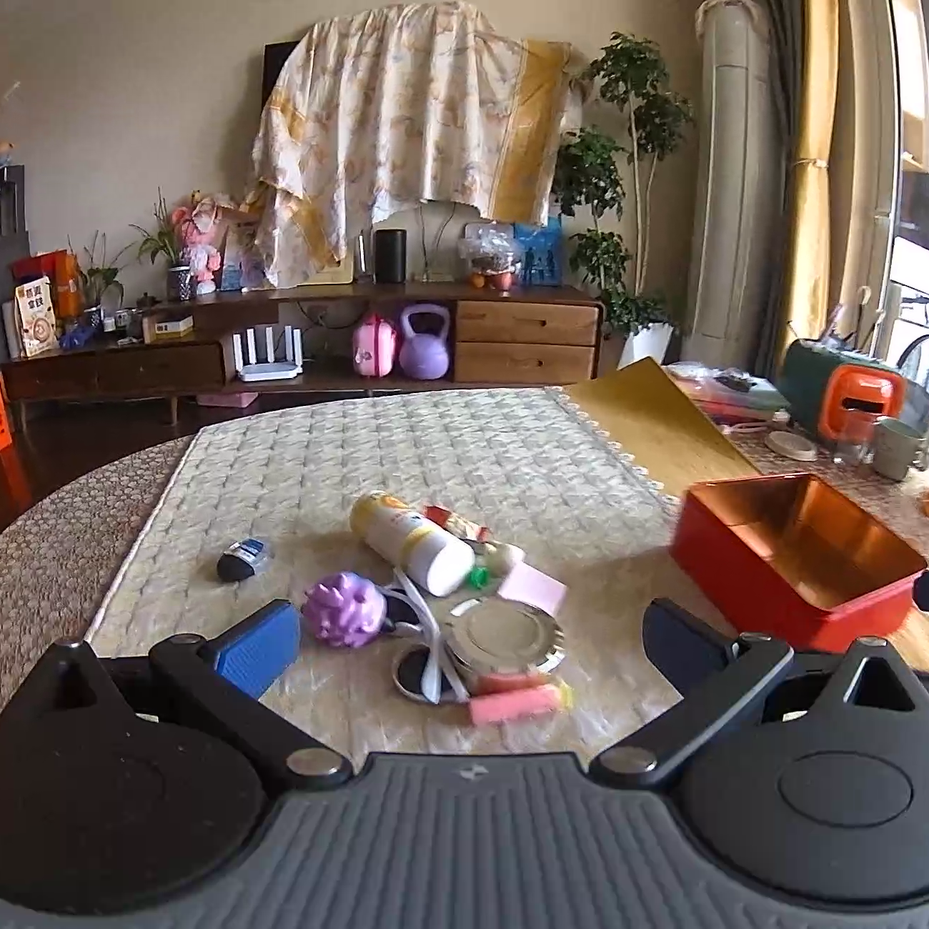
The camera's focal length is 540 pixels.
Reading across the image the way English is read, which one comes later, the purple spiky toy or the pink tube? the pink tube
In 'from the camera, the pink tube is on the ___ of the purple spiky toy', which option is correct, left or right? right
